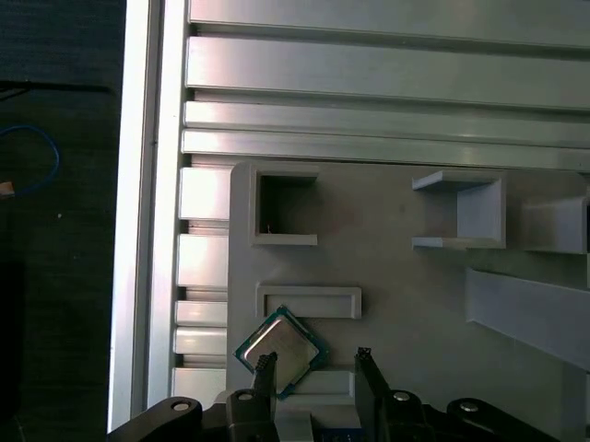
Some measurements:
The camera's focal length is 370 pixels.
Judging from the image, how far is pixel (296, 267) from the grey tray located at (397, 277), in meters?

Approx. 0.060 meters

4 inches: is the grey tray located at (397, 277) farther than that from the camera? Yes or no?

Yes

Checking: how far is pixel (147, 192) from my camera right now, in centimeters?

Approx. 21.6 centimeters

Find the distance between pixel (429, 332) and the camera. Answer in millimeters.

Approx. 214 millimeters

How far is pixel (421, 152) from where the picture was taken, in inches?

Approx. 8.7 inches

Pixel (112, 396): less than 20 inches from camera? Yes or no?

Yes

